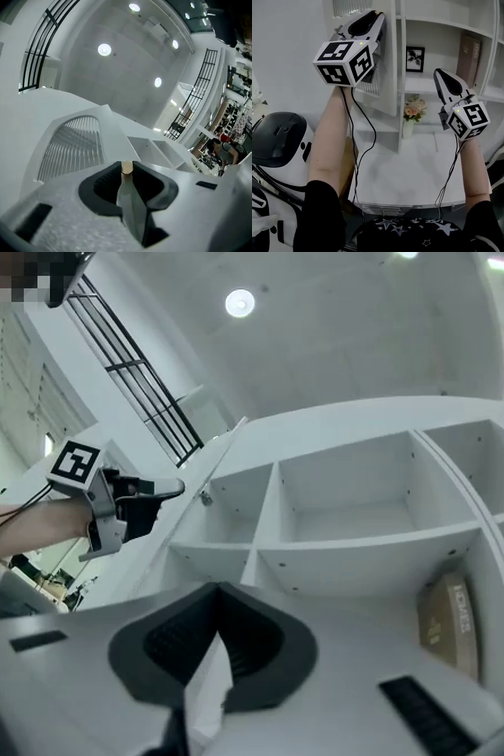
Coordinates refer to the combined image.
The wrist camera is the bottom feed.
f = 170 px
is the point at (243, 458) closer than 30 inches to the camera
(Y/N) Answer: N.
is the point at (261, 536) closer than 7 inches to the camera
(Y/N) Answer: N.
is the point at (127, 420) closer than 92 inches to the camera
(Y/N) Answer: Y.
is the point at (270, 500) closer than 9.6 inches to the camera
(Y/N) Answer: N.
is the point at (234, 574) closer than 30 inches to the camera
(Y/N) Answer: Y.
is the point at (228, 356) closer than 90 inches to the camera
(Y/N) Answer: N.
